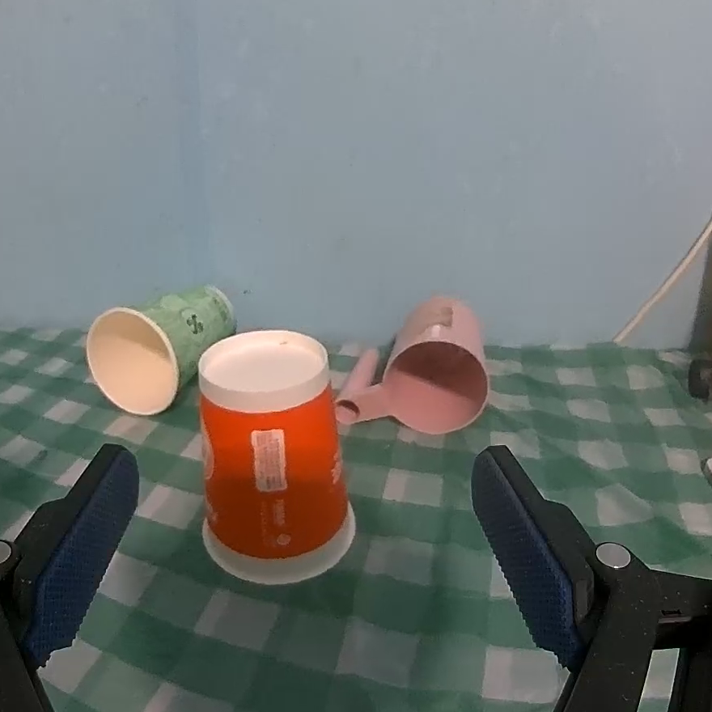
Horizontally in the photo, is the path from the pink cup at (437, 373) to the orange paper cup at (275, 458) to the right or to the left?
Left.

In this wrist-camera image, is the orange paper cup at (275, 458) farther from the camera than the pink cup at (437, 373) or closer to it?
Closer.

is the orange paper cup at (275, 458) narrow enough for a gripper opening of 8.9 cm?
Yes.

